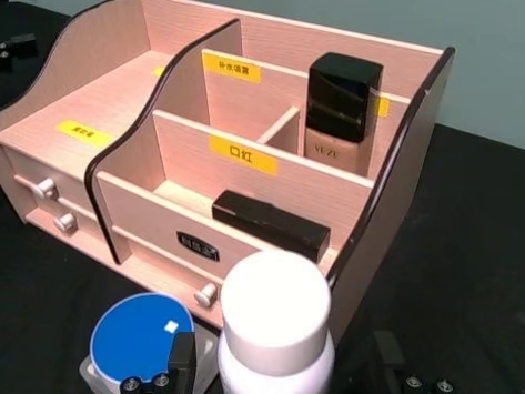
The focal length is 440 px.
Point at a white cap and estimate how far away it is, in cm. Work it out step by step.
Pixel: (274, 299)
Edges: (275, 250), (275, 375)
Size in the image = 375 - 250 = 125 px
Actual size ≈ 4.1 cm
Depth = focal length · actual size / size in the image = 440 · 4.1 / 125 = 14.4 cm
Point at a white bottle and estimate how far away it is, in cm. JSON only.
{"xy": [274, 354], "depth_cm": 13.4}
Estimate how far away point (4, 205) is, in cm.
38.3
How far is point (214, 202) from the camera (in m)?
0.287
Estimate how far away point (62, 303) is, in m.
0.307
